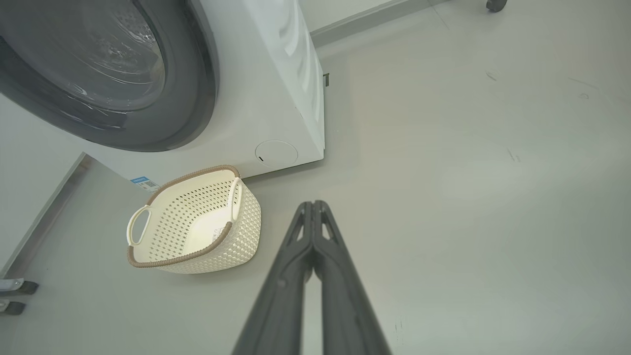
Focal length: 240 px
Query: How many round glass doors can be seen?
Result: Just one.
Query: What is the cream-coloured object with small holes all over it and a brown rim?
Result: It is a laundry basket.
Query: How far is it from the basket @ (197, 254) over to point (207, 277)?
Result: roughly 18.9cm
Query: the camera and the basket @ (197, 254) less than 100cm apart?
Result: yes
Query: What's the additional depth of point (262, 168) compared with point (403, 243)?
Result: roughly 19.7cm
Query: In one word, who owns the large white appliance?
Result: Unknown; the photo can't show that.
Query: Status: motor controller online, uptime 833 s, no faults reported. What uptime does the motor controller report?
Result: The motor controller reports an uptime of 833 s.
